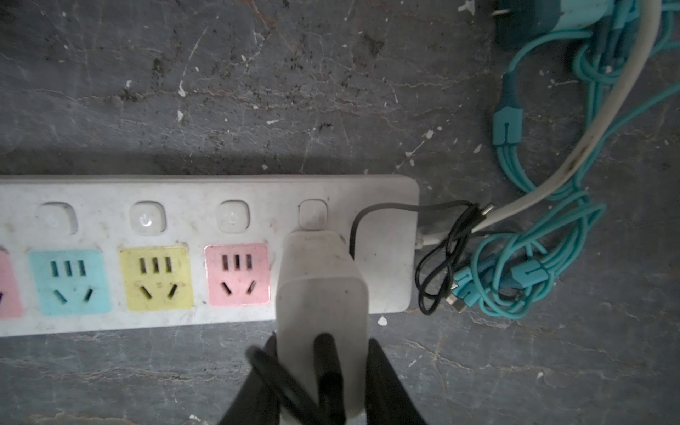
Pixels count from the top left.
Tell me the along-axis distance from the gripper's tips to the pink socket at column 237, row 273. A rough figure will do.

About 4 centimetres, forward only.

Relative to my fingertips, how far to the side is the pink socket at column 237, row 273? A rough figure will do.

For the pink socket at column 237, row 273: 5 centimetres to the left.

